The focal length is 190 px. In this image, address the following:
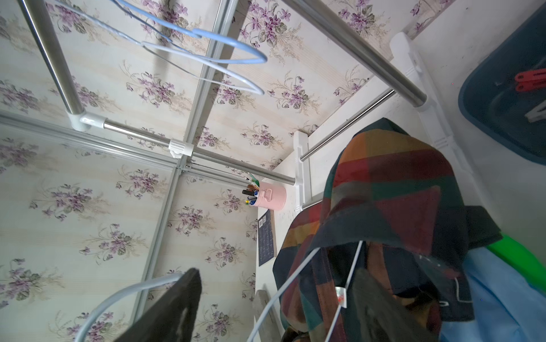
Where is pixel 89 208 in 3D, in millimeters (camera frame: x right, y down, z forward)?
(-639, 124, 657)

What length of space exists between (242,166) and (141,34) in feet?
1.27

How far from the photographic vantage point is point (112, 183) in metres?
0.72

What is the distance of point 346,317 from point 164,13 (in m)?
0.63

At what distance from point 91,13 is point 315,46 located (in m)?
0.53

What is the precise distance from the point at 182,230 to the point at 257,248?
31.5 centimetres

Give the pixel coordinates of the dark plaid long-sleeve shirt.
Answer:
[393,183]

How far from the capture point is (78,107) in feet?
1.15

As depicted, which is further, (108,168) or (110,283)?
(108,168)

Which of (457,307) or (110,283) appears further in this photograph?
(110,283)

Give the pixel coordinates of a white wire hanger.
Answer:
(279, 292)

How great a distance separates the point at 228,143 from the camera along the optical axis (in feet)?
2.54

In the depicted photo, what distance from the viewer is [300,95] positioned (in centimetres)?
59.7

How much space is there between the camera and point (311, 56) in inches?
19.99

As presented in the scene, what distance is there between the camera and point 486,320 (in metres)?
0.17

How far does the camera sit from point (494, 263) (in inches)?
7.03

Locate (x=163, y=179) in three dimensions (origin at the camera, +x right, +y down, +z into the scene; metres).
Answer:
(-0.475, 0.037, 0.816)

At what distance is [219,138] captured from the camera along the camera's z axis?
2.466 ft

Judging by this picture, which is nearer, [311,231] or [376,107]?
[311,231]
